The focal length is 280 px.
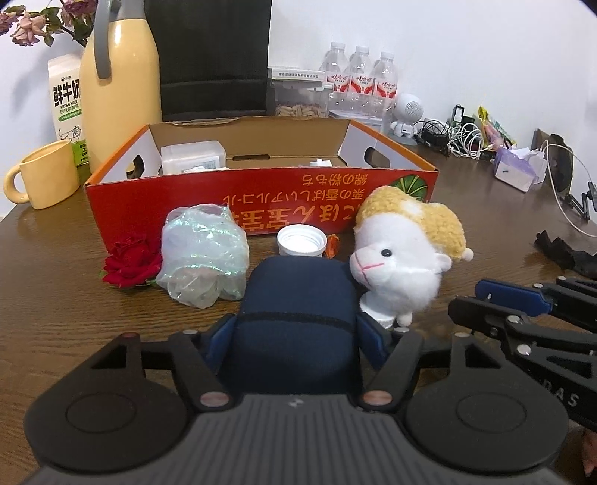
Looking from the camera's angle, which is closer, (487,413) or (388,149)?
(487,413)

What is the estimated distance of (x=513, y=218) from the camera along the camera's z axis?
0.36m

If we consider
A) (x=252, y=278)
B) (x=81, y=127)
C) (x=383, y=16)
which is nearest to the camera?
(x=252, y=278)

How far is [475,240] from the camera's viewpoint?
286mm

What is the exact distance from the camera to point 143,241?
6.97 inches

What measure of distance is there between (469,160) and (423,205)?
1.900ft

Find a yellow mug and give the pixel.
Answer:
(40, 175)

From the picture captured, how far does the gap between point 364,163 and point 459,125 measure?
499mm

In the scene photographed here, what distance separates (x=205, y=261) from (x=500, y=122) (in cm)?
102.6

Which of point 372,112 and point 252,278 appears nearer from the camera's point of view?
point 252,278

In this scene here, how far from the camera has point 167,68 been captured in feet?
1.30

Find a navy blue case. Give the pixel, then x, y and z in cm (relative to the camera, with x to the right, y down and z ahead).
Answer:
(298, 294), at (0.1, 2.5, 15.1)

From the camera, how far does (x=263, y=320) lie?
135 millimetres

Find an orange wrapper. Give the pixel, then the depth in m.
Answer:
[333,246], 0.238 m

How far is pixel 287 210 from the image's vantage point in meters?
0.23

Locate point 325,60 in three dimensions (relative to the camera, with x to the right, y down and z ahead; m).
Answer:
(0.066, -0.430, 0.528)

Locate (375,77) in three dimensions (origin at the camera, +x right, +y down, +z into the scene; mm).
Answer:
(184, -404, 546)

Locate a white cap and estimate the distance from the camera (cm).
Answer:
(301, 241), 22.4 cm

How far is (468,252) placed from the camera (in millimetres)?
214

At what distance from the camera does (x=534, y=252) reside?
0.926 feet

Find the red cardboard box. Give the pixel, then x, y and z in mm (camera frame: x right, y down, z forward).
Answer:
[149, 208], at (-117, -32, 197)

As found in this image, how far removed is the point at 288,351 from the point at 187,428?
0.08 metres
